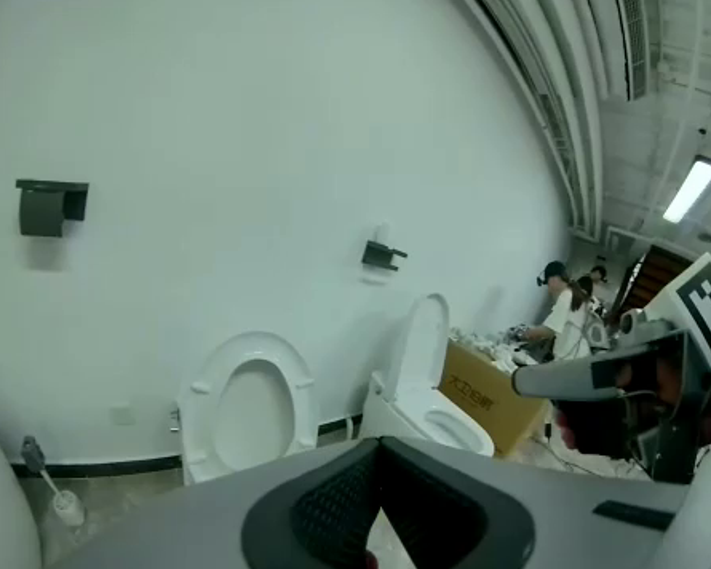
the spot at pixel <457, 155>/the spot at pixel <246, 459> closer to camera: the spot at pixel <246, 459>
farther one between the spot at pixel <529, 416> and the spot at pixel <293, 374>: the spot at pixel <529, 416>
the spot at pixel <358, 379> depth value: 126.1 centimeters
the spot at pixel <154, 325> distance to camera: 63.3 centimeters
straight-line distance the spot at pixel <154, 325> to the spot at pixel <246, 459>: 49.4 centimeters
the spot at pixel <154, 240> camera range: 58.6 centimeters
